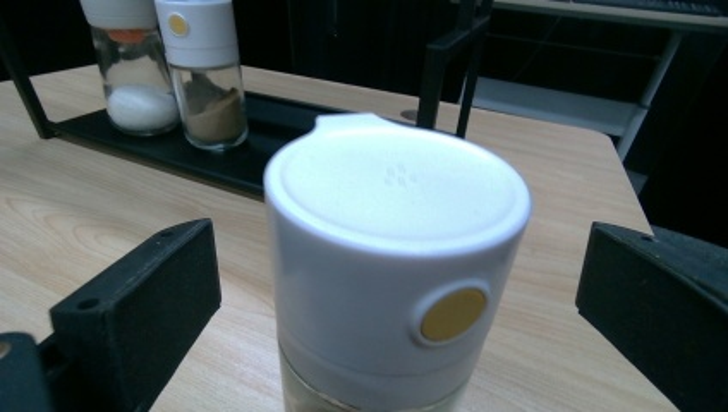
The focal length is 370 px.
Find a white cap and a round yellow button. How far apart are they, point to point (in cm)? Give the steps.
White cap: pixel (196, 21), depth ≈ 28.8 cm
Round yellow button: pixel (454, 313), depth ≈ 7.3 cm
Gap in the image plane ≈ 22.0 cm
Depth gap = 28.8 − 7.3 = 21.5 cm
Distance = √(gap in the image plane² + depth gap²) = √(22.0² + 21.5²) = 30.8 cm
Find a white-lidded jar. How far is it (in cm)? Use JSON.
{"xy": [397, 203], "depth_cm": 7.7}
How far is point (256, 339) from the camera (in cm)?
19.7
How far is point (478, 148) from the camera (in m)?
0.102
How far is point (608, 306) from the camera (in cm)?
8.1
